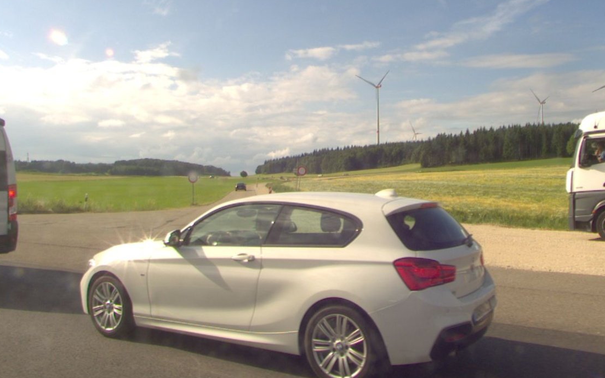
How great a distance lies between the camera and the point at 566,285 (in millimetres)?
8178

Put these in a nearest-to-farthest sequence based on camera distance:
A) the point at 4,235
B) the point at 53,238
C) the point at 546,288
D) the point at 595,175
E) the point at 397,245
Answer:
1. the point at 397,245
2. the point at 546,288
3. the point at 4,235
4. the point at 595,175
5. the point at 53,238

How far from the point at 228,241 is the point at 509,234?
1495 cm

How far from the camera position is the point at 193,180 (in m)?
43.3

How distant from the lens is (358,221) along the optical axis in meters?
4.15

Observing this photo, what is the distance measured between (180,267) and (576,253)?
10821 mm

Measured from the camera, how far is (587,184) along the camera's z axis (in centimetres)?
1521

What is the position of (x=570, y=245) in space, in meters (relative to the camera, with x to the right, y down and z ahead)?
(7.27, 1.46, 14.35)

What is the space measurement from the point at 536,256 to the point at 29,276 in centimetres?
1034

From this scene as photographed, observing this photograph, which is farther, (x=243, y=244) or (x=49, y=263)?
(x=49, y=263)

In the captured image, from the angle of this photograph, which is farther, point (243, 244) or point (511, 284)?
point (511, 284)

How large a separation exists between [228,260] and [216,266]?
5.7 inches

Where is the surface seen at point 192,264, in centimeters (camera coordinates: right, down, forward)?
(-97, 65, 484)

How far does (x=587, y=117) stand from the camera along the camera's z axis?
15371 mm

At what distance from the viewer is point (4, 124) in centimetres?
938

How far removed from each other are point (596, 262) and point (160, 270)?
374 inches

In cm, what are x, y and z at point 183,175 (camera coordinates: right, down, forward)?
(-946, -105, 4330)

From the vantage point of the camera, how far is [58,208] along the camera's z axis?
33.1 m

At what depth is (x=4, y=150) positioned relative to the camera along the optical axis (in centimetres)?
925

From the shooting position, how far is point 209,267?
472 cm

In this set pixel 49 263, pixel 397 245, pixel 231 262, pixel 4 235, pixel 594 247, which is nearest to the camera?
pixel 397 245

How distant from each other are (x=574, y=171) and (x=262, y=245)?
13.7 m

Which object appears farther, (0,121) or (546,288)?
(0,121)
